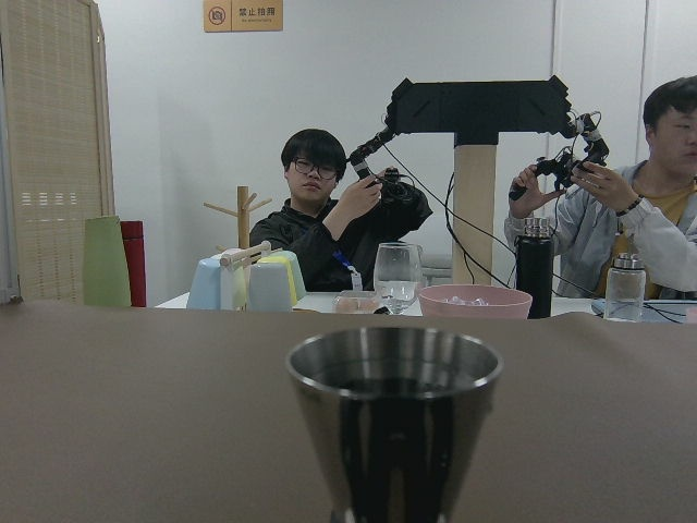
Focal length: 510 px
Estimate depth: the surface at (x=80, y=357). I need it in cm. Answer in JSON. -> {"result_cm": 52.2}
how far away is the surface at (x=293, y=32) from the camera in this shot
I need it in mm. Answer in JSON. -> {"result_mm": 2484}
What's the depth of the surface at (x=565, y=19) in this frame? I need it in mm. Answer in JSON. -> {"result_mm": 2389}
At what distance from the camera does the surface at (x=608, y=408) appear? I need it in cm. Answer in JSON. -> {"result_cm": 40.5}
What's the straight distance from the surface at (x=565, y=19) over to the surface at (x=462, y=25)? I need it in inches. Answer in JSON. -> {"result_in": 19.0}
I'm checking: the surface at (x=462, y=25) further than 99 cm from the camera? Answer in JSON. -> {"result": true}
